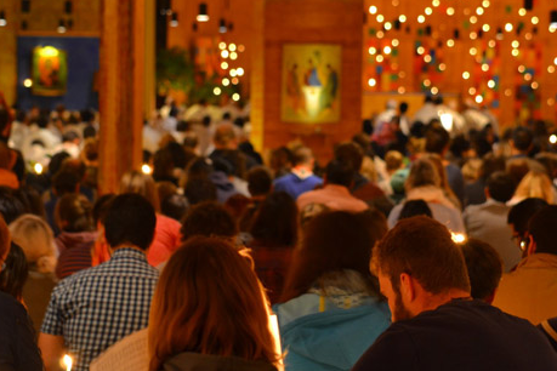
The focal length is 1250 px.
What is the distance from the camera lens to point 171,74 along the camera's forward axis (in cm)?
2983

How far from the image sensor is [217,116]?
25.7 meters

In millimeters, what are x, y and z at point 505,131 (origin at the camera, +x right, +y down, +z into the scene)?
(3311, -788, 18071)

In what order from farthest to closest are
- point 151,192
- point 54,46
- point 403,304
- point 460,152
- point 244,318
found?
point 54,46 → point 460,152 → point 151,192 → point 403,304 → point 244,318

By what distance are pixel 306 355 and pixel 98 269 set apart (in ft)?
3.77

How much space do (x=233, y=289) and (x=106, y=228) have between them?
2.49m

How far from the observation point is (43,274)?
607 cm

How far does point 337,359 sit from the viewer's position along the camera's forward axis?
4022mm

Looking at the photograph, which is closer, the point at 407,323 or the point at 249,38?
the point at 407,323

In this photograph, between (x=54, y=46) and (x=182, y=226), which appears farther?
(x=54, y=46)

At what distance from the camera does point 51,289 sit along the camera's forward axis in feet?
19.9

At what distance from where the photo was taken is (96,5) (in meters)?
32.6

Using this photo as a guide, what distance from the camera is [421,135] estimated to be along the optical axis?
18.5 meters

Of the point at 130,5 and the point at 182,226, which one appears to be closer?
the point at 182,226

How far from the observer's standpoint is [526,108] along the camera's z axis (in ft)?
95.3

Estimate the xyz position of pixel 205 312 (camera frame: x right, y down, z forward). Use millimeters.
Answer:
(-153, 267, 2637)

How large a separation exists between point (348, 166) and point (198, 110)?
1713 cm

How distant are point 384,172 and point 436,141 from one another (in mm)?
1477

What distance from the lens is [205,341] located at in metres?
2.61

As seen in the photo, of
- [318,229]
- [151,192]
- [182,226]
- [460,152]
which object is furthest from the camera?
[460,152]

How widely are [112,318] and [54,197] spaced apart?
4.97 meters

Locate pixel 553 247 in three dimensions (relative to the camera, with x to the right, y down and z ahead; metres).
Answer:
(1.08, 0.25, 4.86)

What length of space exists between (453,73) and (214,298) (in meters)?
27.1
